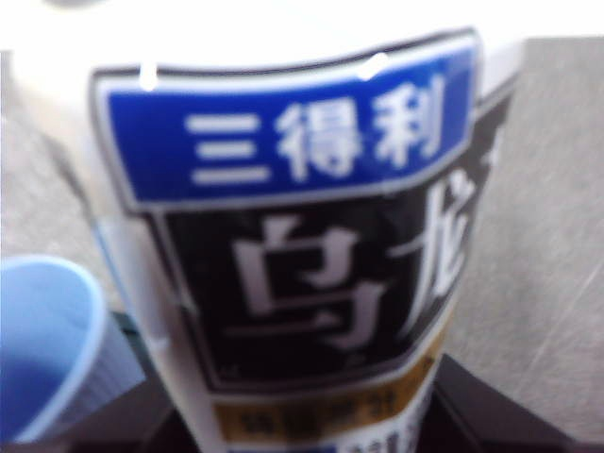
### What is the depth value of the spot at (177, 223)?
approximately 0.052 m

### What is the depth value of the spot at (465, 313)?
approximately 0.255 m

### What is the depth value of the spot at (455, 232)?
approximately 0.090 m

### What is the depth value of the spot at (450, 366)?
approximately 0.090 m

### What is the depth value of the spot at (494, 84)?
approximately 0.197 m

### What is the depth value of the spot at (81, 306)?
approximately 0.164 m

